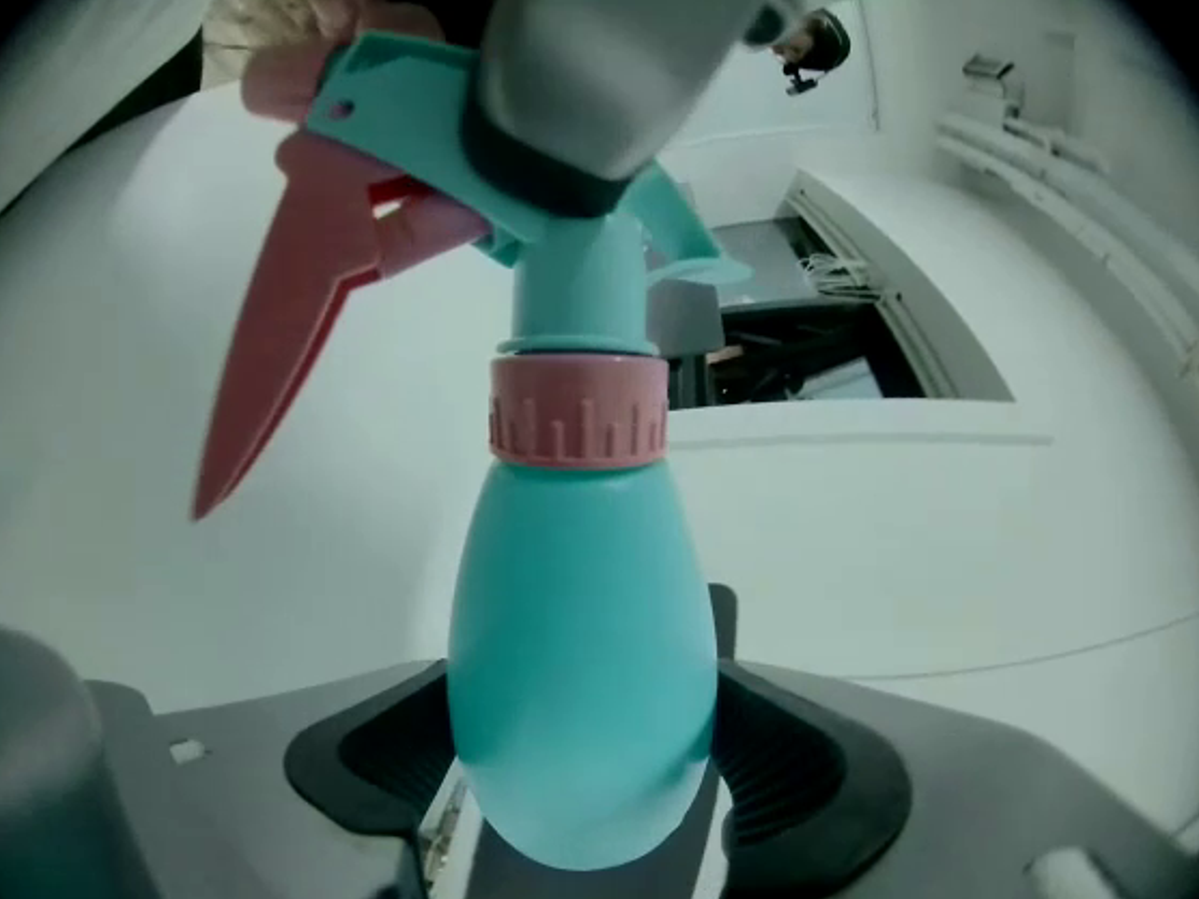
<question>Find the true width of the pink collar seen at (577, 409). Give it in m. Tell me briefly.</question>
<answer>The width of the pink collar seen at (577, 409) is 0.022 metres.</answer>
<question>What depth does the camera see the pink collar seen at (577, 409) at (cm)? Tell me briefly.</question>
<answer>The pink collar seen at (577, 409) has a depth from the camera of 6.0 centimetres.</answer>
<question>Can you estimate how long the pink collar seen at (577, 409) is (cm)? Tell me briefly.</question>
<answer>Measured along its longest side, the pink collar seen at (577, 409) is about 3.8 centimetres.</answer>
